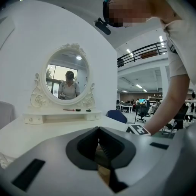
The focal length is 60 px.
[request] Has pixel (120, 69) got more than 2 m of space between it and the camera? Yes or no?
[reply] Yes.
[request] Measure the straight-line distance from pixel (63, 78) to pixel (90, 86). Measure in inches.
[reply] ~12.1 in.
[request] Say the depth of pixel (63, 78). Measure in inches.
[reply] ~20.1 in.
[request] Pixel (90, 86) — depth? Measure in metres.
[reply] ~0.653 m.
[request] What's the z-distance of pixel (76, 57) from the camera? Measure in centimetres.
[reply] ~55.1 cm.
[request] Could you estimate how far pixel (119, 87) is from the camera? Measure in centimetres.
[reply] ~509.3 cm.
